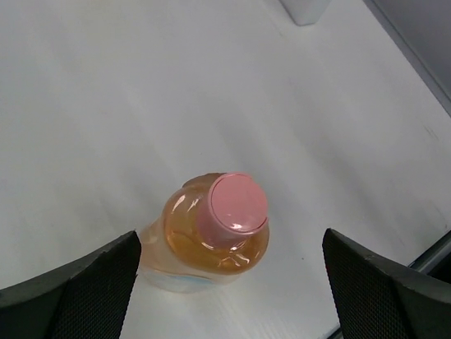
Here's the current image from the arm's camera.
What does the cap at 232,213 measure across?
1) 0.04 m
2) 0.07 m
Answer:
1
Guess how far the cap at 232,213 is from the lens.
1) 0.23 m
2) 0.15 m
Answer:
2
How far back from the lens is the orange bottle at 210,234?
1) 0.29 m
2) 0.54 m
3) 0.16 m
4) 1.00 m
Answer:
3
